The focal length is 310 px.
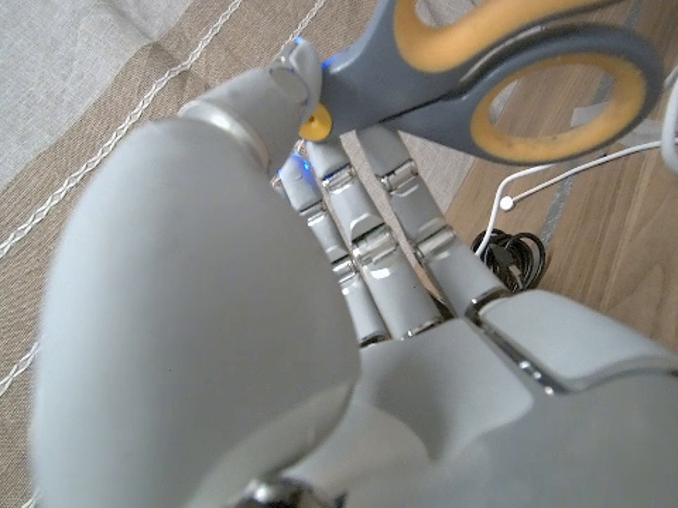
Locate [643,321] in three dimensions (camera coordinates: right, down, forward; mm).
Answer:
(185, 38, 195)

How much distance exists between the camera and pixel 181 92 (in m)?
0.493

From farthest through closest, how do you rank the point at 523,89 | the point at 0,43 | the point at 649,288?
the point at 523,89 > the point at 0,43 > the point at 649,288

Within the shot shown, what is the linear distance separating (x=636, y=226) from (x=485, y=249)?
0.102 meters

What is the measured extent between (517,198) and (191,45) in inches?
21.63

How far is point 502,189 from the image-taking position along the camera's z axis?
0.463m

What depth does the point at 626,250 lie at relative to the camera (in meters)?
0.234

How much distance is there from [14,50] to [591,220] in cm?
73.7

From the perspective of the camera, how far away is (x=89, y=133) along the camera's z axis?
447 mm

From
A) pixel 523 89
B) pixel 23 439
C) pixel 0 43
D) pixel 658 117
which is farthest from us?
pixel 523 89

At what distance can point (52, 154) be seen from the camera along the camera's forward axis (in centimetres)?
42.8

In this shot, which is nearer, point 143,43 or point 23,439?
point 23,439

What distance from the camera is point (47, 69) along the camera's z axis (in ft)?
1.462

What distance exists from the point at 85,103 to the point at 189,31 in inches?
7.88

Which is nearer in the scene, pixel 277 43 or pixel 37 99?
pixel 37 99

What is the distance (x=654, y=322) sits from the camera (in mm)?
189

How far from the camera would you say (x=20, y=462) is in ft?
1.172

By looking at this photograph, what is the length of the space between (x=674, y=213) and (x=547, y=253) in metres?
0.092

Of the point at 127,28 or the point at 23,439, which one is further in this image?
the point at 127,28

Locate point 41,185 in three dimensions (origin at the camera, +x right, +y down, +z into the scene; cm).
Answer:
(-40.3, -8.5, 41.7)

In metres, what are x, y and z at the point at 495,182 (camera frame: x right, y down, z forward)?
(0.244, -0.102, 0.502)

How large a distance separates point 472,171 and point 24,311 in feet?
2.388

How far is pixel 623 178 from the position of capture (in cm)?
28.0
